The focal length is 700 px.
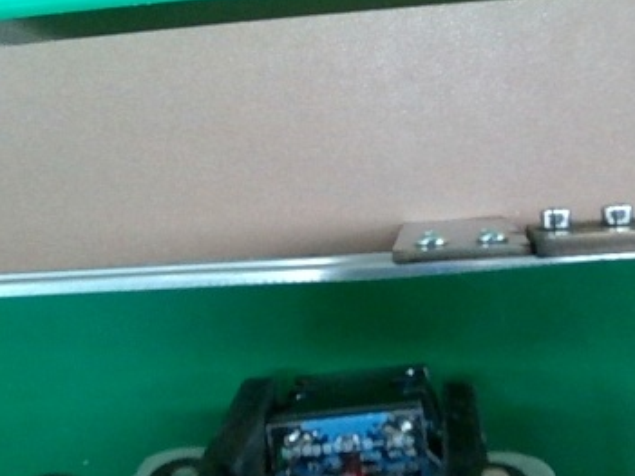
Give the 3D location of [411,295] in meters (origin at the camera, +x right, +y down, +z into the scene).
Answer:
(0.022, 0.013, 0.164)

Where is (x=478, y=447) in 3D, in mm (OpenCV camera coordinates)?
(30, 39, 131)

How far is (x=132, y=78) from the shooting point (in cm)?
24.6

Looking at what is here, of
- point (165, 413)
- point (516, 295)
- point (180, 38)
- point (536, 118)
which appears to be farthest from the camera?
point (180, 38)

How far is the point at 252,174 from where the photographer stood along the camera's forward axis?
0.243 m

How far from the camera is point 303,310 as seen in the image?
0.557ft

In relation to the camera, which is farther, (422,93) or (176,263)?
(176,263)

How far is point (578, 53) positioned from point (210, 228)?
0.137 meters

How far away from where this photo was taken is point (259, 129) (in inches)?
9.45

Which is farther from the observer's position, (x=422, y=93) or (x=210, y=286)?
(x=422, y=93)

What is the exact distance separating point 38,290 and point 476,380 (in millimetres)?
108

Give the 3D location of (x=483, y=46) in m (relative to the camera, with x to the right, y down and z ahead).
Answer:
(0.055, -0.063, 0.221)

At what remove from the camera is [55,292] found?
0.592ft

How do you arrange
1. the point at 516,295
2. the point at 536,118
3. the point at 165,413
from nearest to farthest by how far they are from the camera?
the point at 516,295 → the point at 165,413 → the point at 536,118

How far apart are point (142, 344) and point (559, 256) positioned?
0.335 ft

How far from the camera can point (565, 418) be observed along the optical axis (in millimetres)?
162

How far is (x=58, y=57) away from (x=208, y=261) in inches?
3.48

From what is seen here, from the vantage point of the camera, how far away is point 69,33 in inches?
9.80

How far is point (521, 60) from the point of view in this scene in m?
0.219

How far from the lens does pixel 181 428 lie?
18.0cm

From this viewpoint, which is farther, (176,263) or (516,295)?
(176,263)

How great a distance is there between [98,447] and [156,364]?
0.026 metres

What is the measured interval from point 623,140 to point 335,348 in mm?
120
